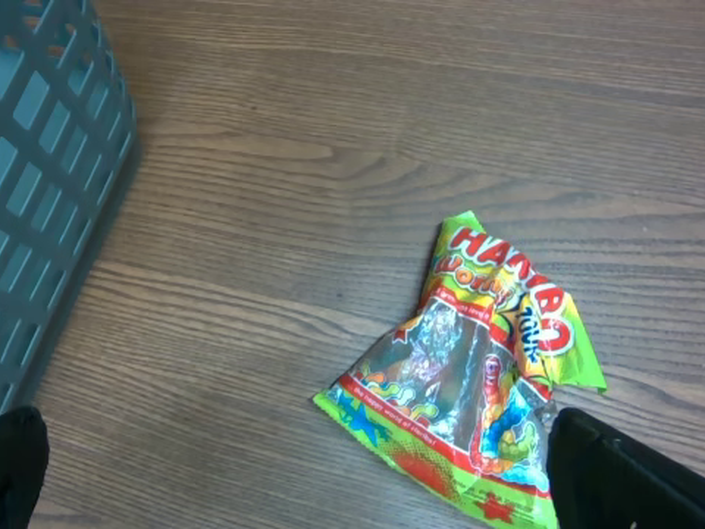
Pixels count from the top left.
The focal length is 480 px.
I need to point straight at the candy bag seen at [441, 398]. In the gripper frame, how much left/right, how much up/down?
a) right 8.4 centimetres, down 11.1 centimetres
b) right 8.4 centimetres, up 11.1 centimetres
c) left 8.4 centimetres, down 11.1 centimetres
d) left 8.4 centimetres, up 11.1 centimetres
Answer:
a
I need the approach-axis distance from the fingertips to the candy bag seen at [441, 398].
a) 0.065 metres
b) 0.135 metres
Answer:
b
